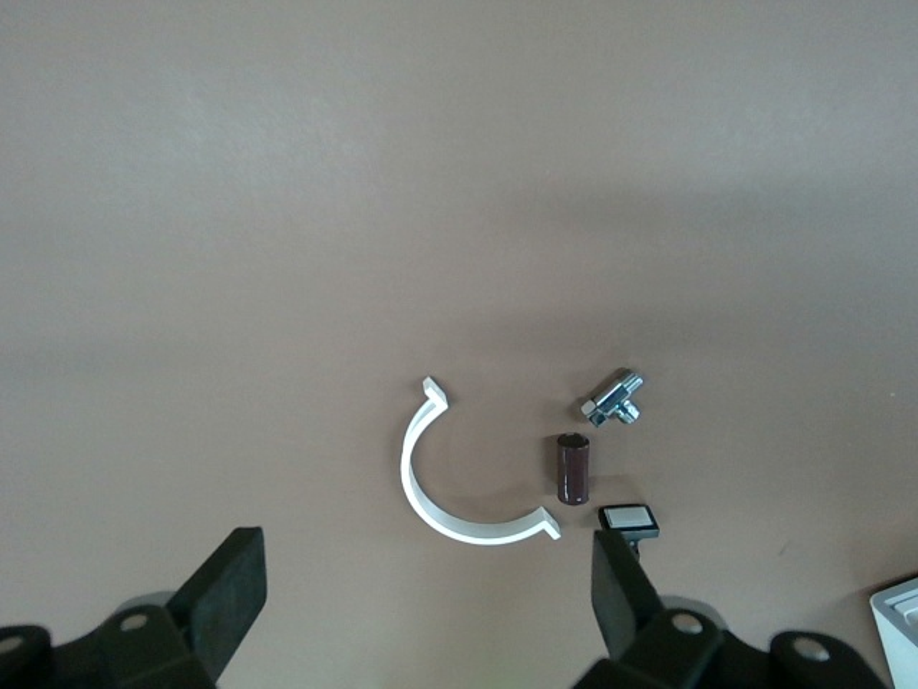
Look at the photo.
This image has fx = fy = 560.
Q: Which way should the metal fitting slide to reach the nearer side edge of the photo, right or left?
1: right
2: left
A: 1: right
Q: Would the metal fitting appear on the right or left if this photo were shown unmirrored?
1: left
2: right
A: 2: right
